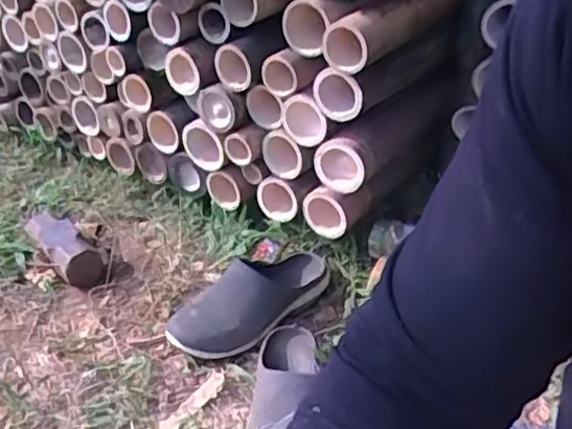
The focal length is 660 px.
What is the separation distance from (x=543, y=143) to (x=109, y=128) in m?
1.163

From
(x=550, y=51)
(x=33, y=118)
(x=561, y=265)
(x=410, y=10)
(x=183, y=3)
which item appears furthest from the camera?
(x=33, y=118)

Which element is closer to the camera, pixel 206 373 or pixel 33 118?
pixel 206 373

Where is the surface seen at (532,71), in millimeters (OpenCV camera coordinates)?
(92, -53, 249)

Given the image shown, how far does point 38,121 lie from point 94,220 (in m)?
0.404

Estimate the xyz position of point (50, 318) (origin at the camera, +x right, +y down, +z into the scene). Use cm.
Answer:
(-36.9, 16.3, 101.2)

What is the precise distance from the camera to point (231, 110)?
1084mm

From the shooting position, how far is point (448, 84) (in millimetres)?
1162

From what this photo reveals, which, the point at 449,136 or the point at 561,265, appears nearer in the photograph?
the point at 561,265

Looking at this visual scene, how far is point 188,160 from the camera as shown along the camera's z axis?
120.3 cm

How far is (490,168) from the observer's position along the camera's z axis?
0.273 metres

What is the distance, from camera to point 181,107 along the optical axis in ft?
3.808

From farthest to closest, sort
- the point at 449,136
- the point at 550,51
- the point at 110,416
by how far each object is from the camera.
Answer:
1. the point at 449,136
2. the point at 110,416
3. the point at 550,51

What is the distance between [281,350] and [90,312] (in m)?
0.328

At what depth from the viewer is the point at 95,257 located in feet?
3.569

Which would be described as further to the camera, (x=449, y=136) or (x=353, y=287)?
(x=449, y=136)

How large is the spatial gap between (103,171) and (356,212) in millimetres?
631

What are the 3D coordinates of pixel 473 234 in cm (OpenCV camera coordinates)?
(8.0, 0.9, 28.5)

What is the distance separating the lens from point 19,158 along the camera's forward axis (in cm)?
151.2

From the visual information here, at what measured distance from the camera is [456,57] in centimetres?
114.6

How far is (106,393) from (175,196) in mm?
492

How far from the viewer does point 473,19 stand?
44.91 inches

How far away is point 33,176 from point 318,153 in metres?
0.750
